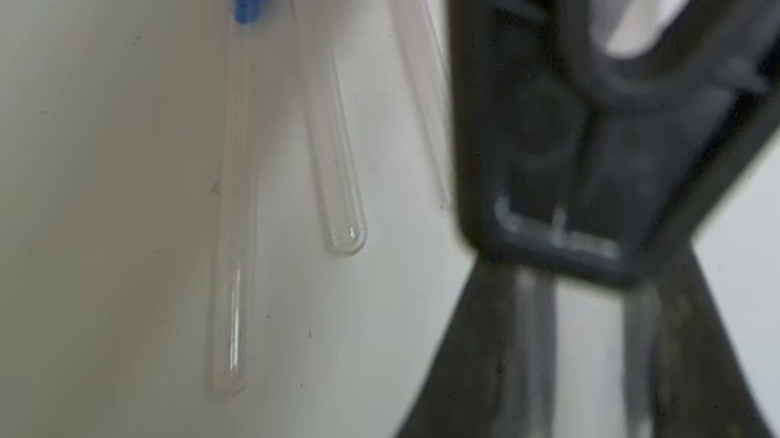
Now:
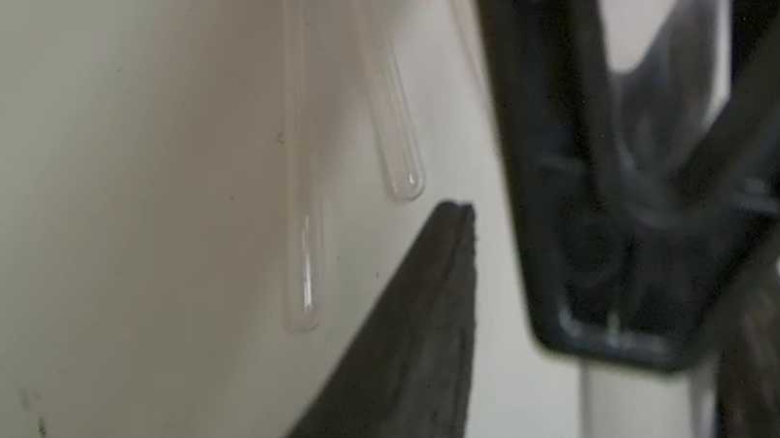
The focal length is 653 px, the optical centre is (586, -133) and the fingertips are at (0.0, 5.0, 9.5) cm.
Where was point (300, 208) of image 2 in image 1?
[231, 262]
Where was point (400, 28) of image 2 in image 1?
[347, 71]
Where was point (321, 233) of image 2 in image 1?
[252, 288]
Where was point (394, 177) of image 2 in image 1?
[334, 230]
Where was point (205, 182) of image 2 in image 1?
[129, 233]
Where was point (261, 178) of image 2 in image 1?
[190, 229]
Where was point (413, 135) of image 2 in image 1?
[356, 185]
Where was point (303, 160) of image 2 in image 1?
[238, 211]
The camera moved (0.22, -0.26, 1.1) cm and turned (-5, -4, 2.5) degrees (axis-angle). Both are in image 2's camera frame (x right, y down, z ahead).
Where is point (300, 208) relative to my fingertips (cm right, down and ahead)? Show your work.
In image 1: (231, 262)
Lens distortion: small
With the camera's turn undone = (231, 262) rotated by (5, 4, -2.5) degrees = (317, 189)
Disparity in y = 189 - 208 = -19 px
Pixels from centre = 189 - (-133) = 322 px
Depth = (focal length * move down - pixels from centre * move ahead) / disparity = (653 * (-0.26) - 322 * 1.1) / (-19) = (-169.78 - 354.2) / (-19) = -523.98 / (-19) = 27.6 cm
Right of the camera: about -12.2 cm
Down from the camera: about 13.5 cm
Offset = (right, down, depth) - fingertips = (-12.2, 13.5, 27.6) - (0.0, 5.0, 9.5) = (-12.2, 8.5, 18.1) cm
Between the fingers? no
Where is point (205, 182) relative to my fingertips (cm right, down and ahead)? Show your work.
In image 1: (129, 233)
Lens distortion: small, but non-square pixels can throw off triangulation
Depth by eye: about 28.9 cm
Right of the camera: about -16.9 cm
Down from the camera: about 13.1 cm
Offset = (right, down, depth) - fingertips = (-16.9, 13.1, 28.9) - (0.0, 5.0, 9.5) = (-16.9, 8.1, 19.4) cm
Between the fingers? no
